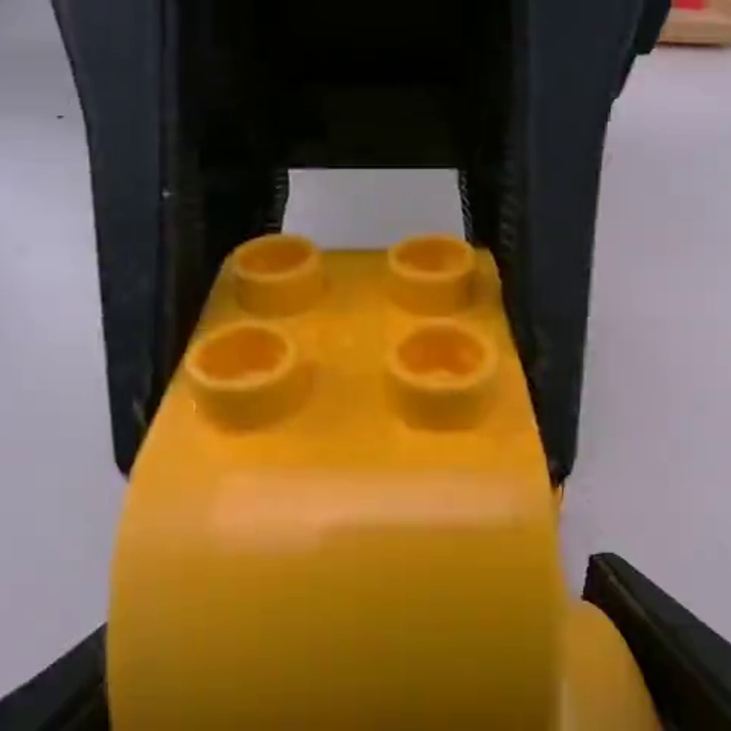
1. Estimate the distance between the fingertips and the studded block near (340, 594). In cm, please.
5.3 cm
